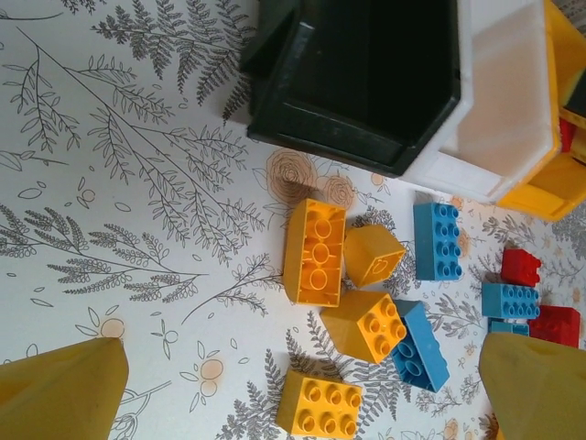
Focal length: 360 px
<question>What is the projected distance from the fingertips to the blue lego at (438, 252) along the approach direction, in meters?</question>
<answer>That'd be 0.176 m.</answer>
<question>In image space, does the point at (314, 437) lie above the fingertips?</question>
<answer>Nope.</answer>
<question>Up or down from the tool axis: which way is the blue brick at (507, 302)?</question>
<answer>Move down.</answer>
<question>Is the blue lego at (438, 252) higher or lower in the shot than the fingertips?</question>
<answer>In the shot, the blue lego at (438, 252) appears higher than the fingertips.</answer>
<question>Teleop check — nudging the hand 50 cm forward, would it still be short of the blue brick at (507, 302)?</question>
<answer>Nope</answer>
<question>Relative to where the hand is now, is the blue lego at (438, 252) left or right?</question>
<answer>Easy: right.</answer>
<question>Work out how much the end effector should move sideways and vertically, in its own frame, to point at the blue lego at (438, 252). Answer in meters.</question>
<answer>Move 0.111 m to the right and 0.075 m down.</answer>
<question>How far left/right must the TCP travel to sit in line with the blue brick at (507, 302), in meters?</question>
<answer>Looks like 0.197 m to the right.</answer>
